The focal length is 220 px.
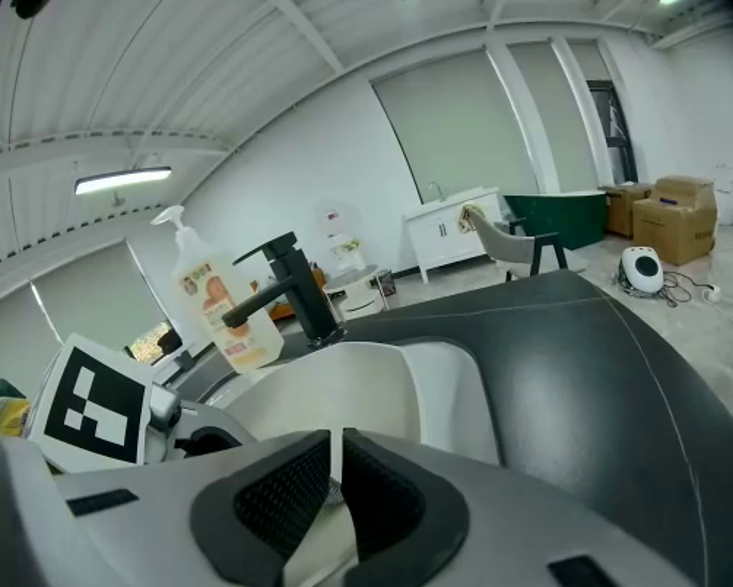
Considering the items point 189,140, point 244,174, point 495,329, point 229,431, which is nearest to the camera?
point 229,431

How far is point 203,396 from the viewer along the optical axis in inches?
12.90

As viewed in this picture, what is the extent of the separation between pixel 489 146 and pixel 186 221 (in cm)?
469.8

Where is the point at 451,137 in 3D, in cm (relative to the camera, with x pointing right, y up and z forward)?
(102.5, 182.3, 231.9)

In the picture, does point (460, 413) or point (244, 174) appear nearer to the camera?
point (460, 413)

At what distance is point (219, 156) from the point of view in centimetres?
265.1

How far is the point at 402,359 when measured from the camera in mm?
209

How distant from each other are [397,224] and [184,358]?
3645 mm

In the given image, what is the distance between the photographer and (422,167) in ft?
8.189

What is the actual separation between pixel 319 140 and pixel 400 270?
1.958 meters

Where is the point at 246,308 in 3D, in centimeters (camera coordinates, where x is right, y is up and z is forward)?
(-15.2, -1.7, 25.4)

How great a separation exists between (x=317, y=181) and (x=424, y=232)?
1480mm

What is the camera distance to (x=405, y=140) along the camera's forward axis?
7.944ft

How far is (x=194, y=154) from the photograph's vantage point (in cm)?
230.5

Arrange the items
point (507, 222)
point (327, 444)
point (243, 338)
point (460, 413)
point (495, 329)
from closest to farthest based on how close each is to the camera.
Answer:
point (327, 444) → point (460, 413) → point (495, 329) → point (243, 338) → point (507, 222)

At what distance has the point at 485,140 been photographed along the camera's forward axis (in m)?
2.257

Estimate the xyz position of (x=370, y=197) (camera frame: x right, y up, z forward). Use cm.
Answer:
(6.1, 117.7, 266.1)

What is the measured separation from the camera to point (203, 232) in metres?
3.152

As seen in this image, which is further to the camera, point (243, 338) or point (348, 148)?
point (348, 148)

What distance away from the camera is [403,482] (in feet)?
0.191

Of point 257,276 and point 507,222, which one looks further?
point 257,276

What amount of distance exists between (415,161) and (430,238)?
3.204ft

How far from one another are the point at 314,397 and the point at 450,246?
7.966 ft
